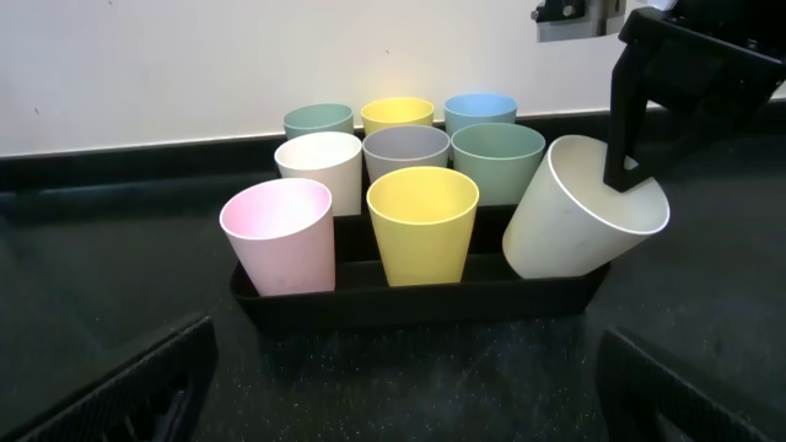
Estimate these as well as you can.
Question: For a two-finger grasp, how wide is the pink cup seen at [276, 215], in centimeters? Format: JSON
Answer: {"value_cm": 7.0}

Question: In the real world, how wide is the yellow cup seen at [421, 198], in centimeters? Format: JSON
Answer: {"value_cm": 6.7}

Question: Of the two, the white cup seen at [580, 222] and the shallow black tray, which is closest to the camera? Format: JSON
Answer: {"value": "white cup"}

